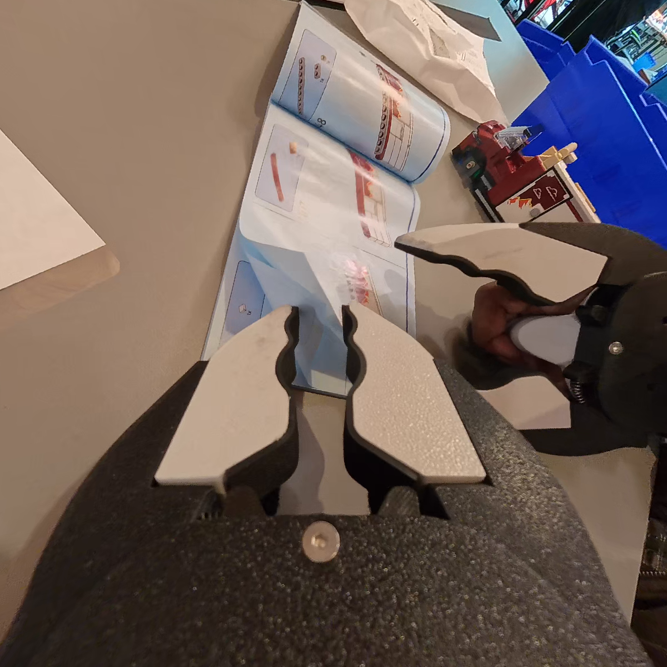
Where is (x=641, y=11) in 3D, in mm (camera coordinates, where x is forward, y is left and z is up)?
(1561, -1510, 1586)

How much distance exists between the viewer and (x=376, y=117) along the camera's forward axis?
0.211 meters

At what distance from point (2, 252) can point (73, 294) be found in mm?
28

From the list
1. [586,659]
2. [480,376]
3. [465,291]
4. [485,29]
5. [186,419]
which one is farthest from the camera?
[485,29]

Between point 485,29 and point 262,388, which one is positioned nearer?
point 262,388

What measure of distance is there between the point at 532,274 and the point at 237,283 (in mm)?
143

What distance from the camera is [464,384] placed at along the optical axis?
0.087 metres

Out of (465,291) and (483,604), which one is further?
(465,291)

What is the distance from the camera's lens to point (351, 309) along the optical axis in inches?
4.69

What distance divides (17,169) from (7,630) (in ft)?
0.554

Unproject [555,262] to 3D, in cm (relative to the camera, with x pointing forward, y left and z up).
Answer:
(14.6, -10.2, 3.3)

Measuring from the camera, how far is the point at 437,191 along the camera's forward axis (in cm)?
29.0

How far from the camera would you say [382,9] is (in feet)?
0.941

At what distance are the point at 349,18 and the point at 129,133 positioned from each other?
28.2cm

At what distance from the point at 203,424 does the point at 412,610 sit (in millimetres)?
54

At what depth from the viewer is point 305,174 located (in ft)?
0.677

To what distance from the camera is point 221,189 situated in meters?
0.176

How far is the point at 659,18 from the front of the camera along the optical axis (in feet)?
13.059

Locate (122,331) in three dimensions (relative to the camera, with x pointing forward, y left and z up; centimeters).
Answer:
(13.0, 9.1, 0.1)

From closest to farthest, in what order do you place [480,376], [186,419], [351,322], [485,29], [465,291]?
[186,419] → [351,322] → [480,376] → [465,291] → [485,29]

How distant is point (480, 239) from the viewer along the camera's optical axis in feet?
0.485

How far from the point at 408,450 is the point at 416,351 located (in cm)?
3.7
